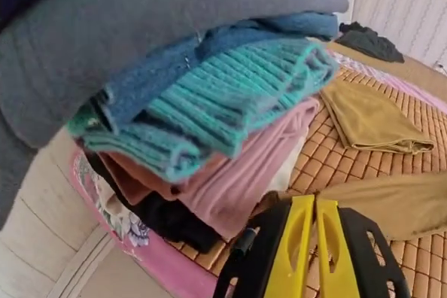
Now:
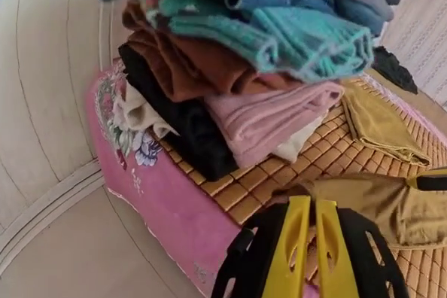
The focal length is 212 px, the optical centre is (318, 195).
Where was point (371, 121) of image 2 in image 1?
[360, 117]
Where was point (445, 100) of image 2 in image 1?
[434, 60]
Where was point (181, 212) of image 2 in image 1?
[187, 287]
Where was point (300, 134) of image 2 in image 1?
[284, 167]
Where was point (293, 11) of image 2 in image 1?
[204, 71]
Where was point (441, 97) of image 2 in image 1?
[430, 58]
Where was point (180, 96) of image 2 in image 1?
[135, 200]
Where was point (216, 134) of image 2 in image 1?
[188, 217]
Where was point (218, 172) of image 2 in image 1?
[206, 247]
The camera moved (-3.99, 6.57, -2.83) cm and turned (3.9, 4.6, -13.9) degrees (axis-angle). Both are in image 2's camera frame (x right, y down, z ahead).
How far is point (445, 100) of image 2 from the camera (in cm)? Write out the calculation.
Match in image 1: (434, 60)
Lens distortion: too large to triangulate
Depth by eye: about 156.8 cm
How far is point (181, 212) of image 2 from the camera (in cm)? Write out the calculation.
Match in image 1: (187, 287)
Lens distortion: too large to triangulate
Depth by eye: about 23.6 cm
